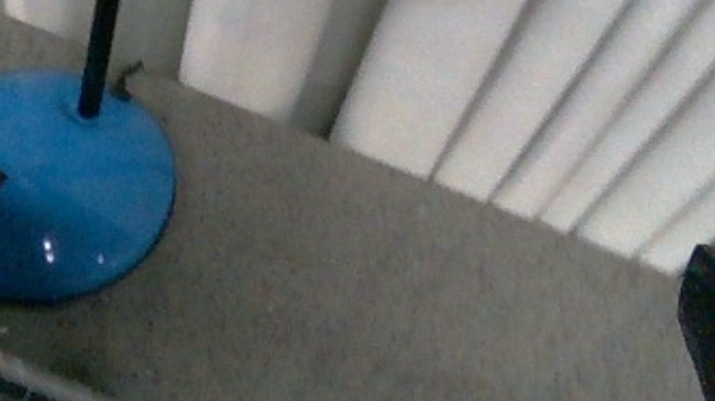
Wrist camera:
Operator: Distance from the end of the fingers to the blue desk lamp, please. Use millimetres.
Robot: ~340 millimeters
